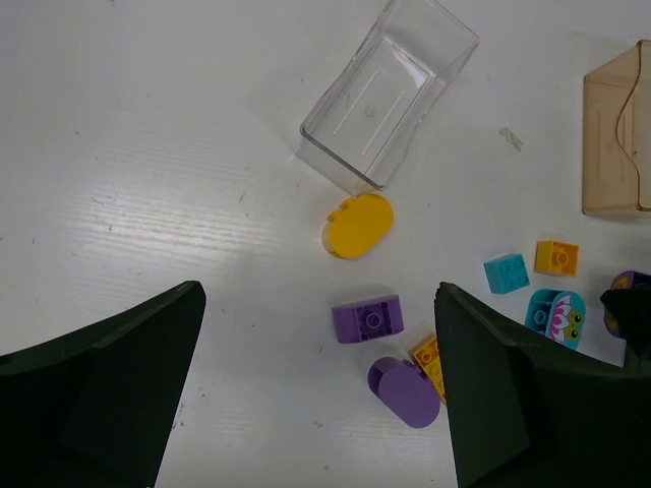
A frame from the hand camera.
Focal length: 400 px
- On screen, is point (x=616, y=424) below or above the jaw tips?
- Below
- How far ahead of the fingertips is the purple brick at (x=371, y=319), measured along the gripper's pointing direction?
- 9.6 cm
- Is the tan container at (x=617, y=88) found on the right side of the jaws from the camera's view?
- Yes
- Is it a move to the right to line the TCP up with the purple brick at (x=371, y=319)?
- Yes
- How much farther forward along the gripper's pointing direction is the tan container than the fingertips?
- 29.4 cm
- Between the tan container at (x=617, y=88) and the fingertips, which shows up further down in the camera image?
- The fingertips
